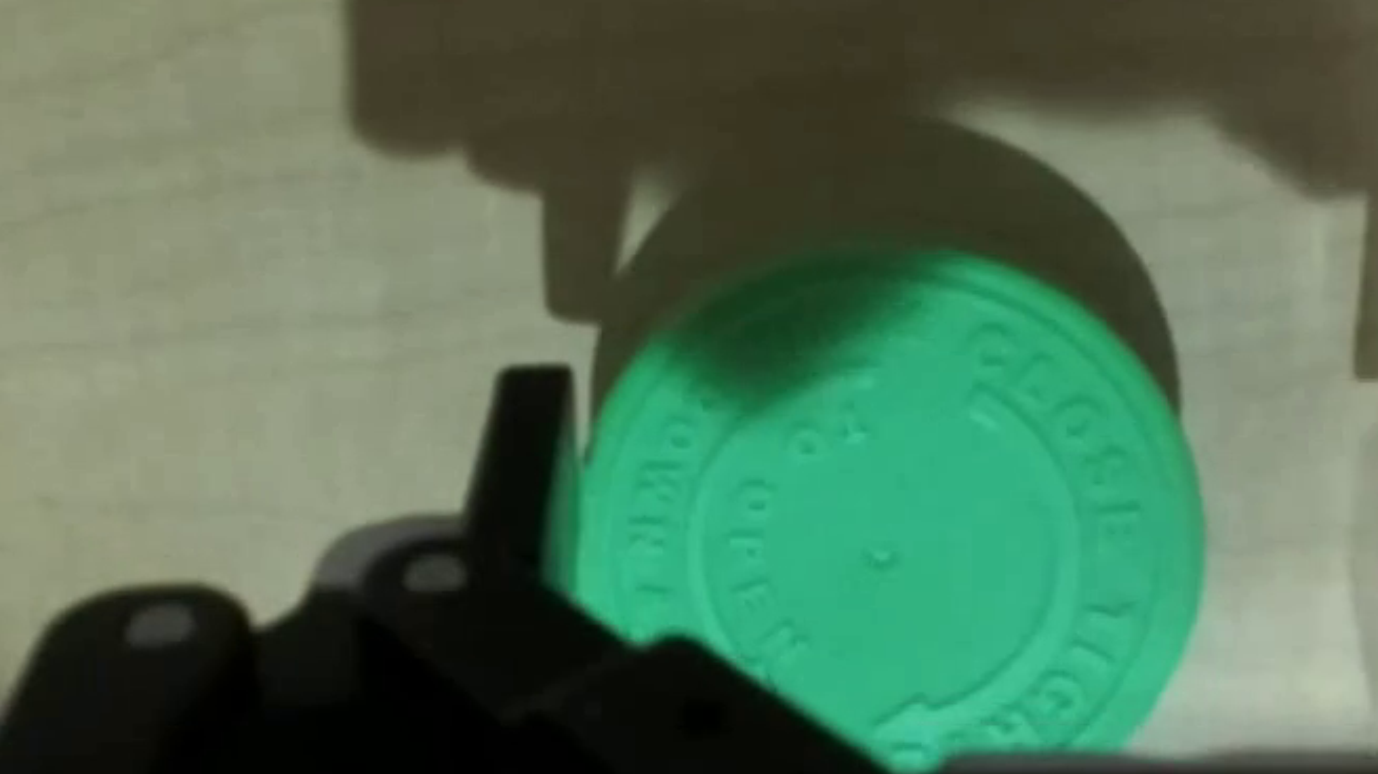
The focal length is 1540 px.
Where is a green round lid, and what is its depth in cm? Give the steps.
Location: (895, 484)
Opposite edges: (632, 360), (1187, 633)
Apparent size = sqrt((1187 - 632)**2 + (633 - 360)**2) = 619 px
Real size ~ 6.8 cm
Distance = focal length * real size / apparent size = 1540 * 6.8 / 619 = 16.9 cm
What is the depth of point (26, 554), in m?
0.199
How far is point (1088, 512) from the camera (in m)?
0.168
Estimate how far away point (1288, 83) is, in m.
0.178
